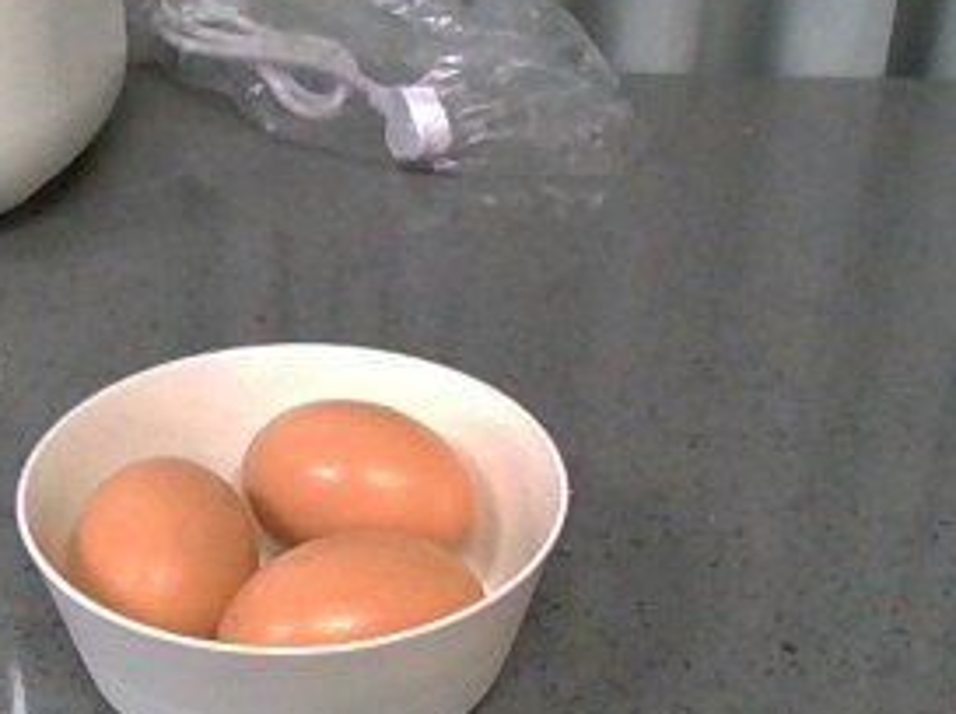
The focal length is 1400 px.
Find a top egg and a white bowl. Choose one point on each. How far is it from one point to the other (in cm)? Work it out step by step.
Top egg: pixel (337, 467), depth ≈ 32.1 cm
White bowl: pixel (337, 705), depth ≈ 26.9 cm
Gap in the image plane ≈ 4.4 cm
Depth gap = 32.1 − 26.9 = 5.2 cm
Distance = √(gap in the image plane² + depth gap²) = √(4.4² + 5.2²) = 6.8 cm
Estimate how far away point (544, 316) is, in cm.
47.5
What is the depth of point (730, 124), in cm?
64.5
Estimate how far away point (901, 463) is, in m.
0.395
